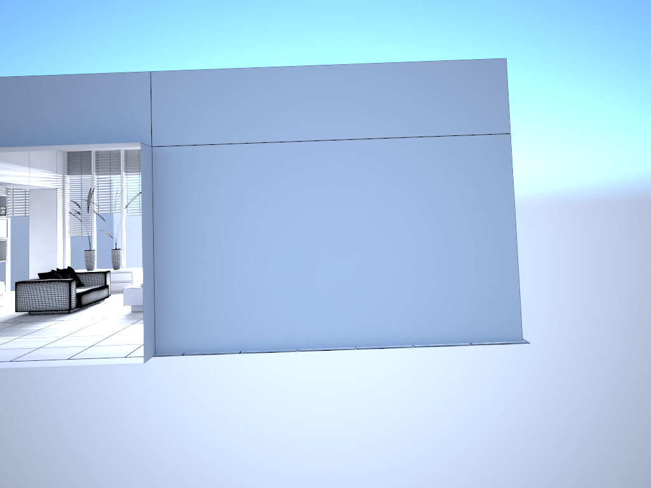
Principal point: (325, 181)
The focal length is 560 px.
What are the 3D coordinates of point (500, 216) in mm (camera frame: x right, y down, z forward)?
(1882, 372, 6022)

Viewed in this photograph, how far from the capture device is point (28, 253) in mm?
19189

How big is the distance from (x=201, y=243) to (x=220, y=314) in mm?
780

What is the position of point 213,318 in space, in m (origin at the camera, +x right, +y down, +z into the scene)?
(-1.19, 1.45, 5.97)

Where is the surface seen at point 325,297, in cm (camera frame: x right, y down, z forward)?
(0, 123, 598)

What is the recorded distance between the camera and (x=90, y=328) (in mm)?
7577

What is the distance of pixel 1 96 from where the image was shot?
6139mm

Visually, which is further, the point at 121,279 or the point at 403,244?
the point at 121,279

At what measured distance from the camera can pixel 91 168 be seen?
1231cm

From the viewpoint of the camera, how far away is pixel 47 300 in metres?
8.85

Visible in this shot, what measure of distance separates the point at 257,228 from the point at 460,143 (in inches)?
93.8

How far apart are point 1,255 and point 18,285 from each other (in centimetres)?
218

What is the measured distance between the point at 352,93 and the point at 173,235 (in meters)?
2.47

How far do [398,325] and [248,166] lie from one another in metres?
2.34

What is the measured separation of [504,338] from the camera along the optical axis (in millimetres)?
5938

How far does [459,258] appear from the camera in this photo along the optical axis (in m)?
6.00

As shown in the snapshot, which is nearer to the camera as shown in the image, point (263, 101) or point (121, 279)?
point (263, 101)

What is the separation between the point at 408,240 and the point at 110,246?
823 inches

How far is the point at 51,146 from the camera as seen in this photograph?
5797 mm

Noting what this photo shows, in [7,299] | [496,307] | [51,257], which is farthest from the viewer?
[51,257]

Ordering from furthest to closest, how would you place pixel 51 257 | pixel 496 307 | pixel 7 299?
1. pixel 51 257
2. pixel 7 299
3. pixel 496 307

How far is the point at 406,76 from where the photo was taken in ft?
20.1

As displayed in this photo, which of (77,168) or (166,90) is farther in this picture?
(77,168)
